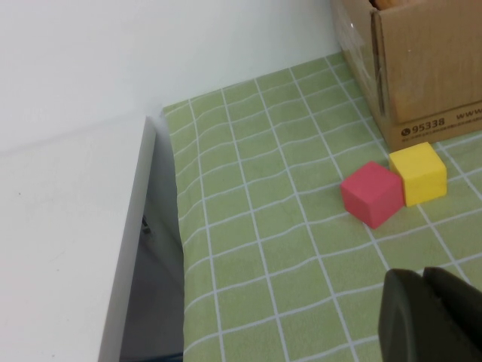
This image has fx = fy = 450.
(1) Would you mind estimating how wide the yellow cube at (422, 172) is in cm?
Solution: 3.8 centimeters
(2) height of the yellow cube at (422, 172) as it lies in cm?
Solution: 4.0 centimeters
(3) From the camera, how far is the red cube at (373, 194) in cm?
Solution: 41.0 centimeters
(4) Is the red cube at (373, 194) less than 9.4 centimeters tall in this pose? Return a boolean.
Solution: True
